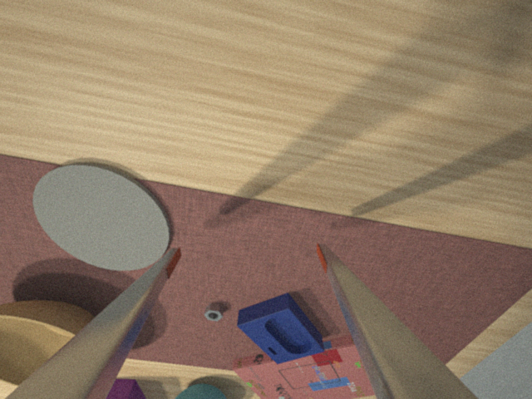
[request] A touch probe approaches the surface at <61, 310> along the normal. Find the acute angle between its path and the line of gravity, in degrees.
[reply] 47 deg.
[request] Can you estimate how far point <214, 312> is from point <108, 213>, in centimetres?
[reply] 13.1 cm.
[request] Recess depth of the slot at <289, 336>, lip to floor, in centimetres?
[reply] 0.8 cm.
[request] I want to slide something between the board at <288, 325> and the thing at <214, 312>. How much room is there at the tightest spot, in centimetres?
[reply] 1.5 cm.
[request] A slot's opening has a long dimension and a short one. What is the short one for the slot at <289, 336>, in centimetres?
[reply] 2.8 cm.
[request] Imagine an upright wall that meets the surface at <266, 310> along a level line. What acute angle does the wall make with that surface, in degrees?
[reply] 0 deg.
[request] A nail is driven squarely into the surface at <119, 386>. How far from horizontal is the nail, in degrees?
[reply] 0 deg.
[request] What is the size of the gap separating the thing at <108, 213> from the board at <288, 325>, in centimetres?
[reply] 9.7 cm.
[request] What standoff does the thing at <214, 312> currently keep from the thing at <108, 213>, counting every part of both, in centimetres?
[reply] 7.1 cm.
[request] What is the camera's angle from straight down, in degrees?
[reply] 31 deg.
